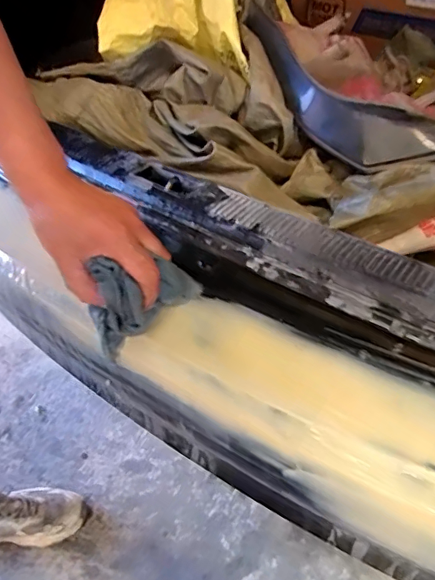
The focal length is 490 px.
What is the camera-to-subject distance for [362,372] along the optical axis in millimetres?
409

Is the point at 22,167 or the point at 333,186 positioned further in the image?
the point at 333,186

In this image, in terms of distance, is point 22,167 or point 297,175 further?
point 297,175

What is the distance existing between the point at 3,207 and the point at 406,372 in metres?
0.528

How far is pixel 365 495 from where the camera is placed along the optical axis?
37.5cm

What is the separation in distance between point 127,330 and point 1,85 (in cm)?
22.3

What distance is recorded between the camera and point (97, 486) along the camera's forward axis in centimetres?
106.0

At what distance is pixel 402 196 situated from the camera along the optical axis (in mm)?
579

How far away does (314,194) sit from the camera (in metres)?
0.702

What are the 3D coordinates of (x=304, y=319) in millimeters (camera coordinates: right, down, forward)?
(80, 28, 448)

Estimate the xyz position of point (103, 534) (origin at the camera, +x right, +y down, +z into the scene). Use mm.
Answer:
(-226, 489, 978)

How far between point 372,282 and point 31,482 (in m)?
0.961

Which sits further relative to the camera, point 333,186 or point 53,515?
point 53,515

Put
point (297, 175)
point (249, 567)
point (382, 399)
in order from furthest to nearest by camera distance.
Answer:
point (249, 567) → point (297, 175) → point (382, 399)

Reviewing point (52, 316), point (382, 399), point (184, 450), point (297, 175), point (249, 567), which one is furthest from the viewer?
point (249, 567)

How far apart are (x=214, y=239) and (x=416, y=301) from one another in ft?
0.648

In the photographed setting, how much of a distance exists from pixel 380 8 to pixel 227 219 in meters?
0.731

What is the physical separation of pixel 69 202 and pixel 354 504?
0.344m

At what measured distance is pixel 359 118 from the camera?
0.683 m

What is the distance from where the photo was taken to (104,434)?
3.774 ft

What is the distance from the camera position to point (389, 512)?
14.67 inches

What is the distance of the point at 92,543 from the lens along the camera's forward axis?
0.968 meters

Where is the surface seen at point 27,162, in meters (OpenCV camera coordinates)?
(-0.156, -0.104, 0.425)
